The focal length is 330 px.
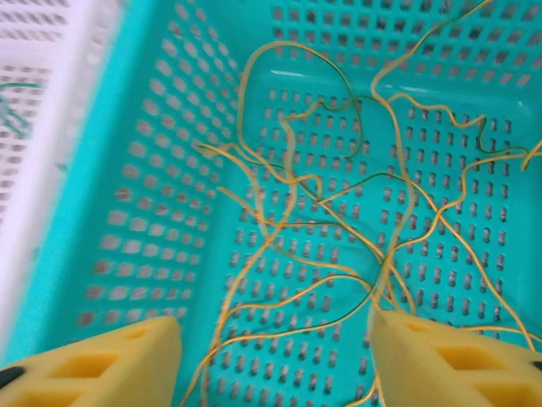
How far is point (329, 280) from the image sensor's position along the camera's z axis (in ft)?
0.68

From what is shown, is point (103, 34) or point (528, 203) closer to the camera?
point (103, 34)

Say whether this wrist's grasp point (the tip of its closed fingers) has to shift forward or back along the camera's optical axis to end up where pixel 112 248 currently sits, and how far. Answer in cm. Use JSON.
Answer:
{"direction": "forward", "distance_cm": 4.7}

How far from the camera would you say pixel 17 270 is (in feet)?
0.40

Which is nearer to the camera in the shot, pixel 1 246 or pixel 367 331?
pixel 1 246

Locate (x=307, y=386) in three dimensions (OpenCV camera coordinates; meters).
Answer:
(0.021, 0.107, 0.193)

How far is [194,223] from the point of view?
196 mm

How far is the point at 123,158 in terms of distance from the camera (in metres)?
0.14

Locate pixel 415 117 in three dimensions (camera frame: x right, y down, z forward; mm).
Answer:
(97, -59, 224)

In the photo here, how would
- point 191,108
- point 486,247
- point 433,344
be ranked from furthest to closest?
point 486,247 → point 191,108 → point 433,344

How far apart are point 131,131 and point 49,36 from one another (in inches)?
7.18

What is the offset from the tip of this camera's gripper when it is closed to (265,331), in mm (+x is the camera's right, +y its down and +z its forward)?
(-5, 43, 109)

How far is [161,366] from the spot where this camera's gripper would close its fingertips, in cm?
3.1

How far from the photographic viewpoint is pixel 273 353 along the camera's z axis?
0.653 feet

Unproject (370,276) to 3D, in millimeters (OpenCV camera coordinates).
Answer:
(60, 45, 202)

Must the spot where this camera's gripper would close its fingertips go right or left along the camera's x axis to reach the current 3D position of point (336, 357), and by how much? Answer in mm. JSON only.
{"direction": "right", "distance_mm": 37}

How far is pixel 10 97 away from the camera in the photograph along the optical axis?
257 millimetres

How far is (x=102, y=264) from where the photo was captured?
13.6 centimetres

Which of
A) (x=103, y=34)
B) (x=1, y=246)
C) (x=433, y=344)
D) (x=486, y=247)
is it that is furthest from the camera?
(x=486, y=247)

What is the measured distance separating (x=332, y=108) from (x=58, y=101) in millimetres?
163

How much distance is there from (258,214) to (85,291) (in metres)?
0.11

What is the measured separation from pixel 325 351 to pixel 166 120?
0.16 meters

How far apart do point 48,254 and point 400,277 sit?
6.96 inches

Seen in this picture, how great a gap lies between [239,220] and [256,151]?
0.05 m

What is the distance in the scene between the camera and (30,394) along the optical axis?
0.06m

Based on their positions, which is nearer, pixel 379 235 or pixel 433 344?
pixel 433 344

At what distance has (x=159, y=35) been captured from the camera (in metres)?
0.15
